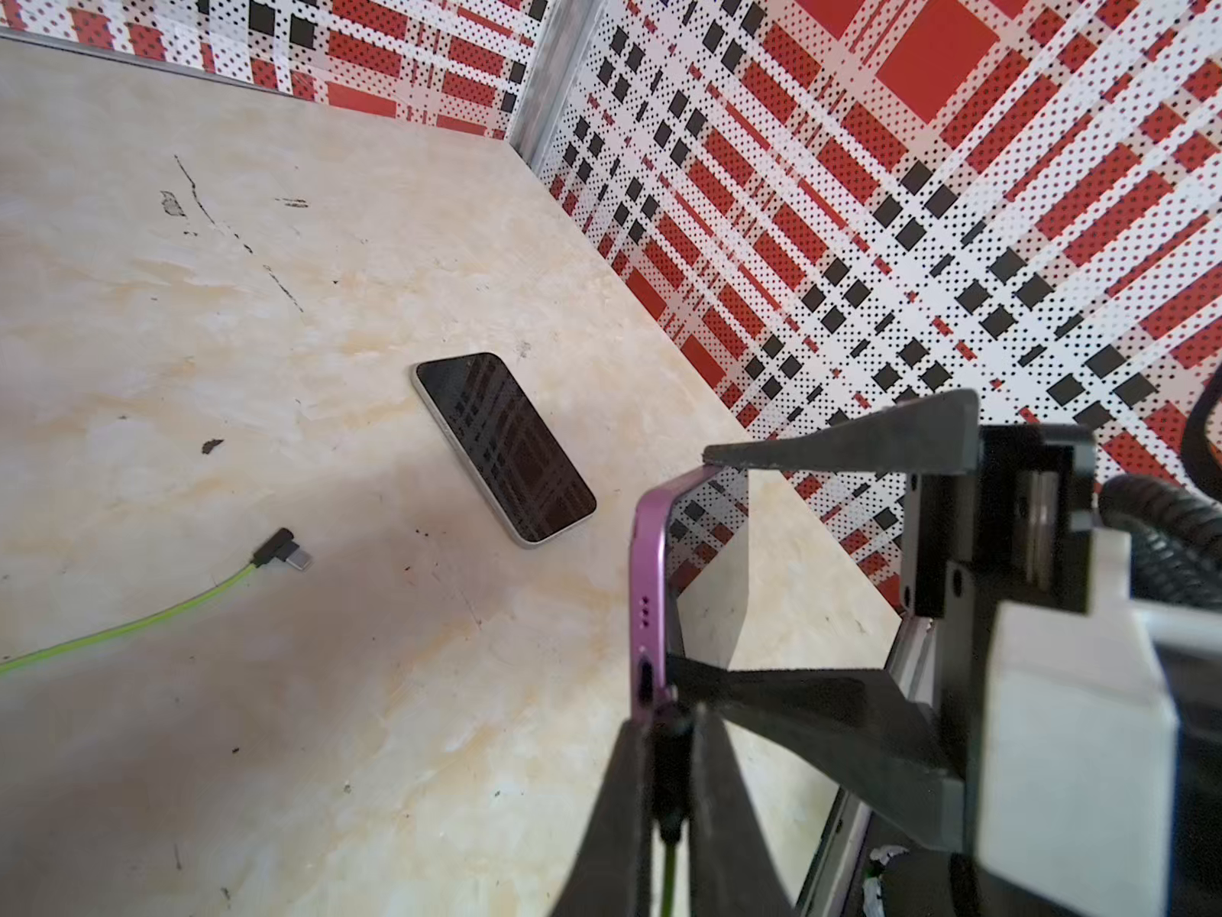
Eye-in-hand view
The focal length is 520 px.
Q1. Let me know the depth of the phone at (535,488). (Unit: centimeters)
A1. 35.8 centimeters

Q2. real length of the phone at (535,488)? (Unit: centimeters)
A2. 15.0 centimeters

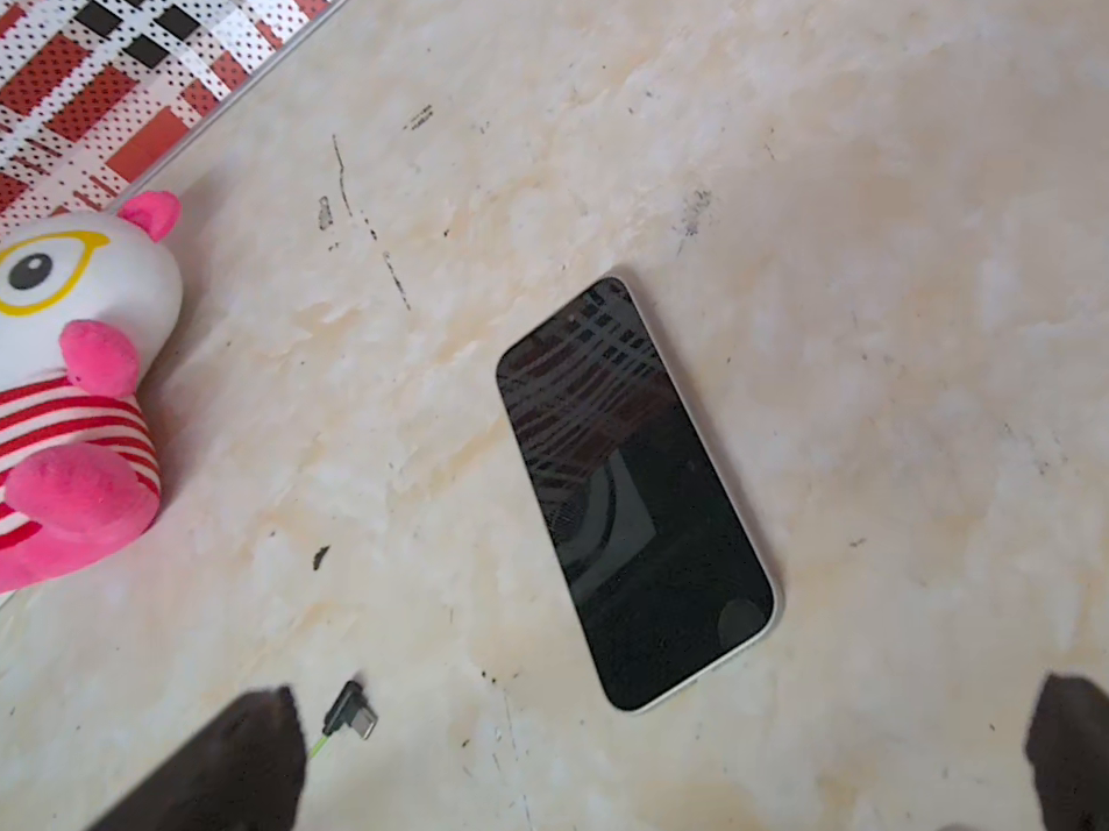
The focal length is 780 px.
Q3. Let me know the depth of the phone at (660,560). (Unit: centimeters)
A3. 28.3 centimeters

